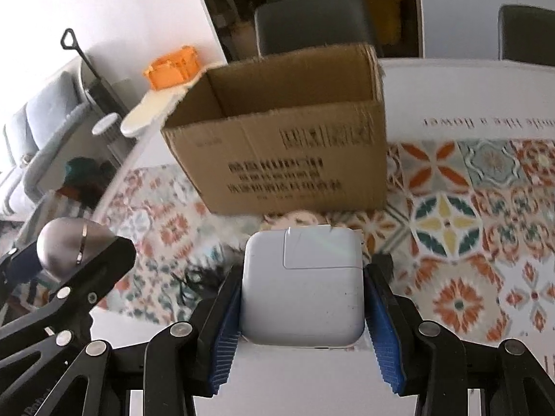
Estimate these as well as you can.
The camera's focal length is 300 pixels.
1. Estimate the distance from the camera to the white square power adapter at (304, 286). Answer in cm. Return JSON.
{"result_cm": 9.8}
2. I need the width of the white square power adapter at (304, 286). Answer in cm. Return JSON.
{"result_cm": 4.1}
